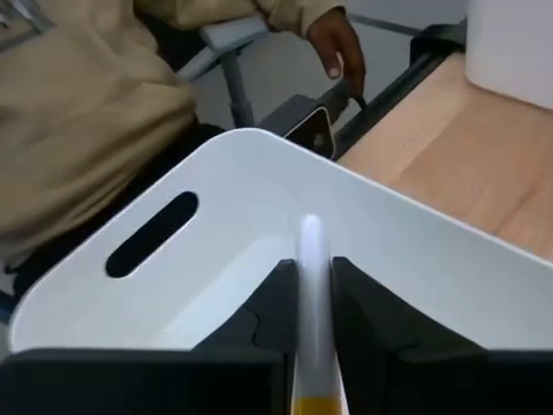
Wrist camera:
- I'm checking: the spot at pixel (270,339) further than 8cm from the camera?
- No
